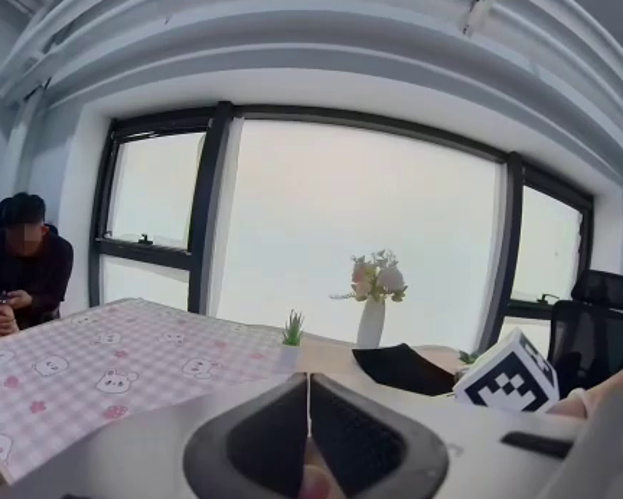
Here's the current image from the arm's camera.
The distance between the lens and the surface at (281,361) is 54.6 centimeters.
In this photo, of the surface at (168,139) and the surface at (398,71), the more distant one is the surface at (168,139).
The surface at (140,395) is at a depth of 29.8 centimeters.
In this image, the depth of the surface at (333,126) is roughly 112.8 centimeters.
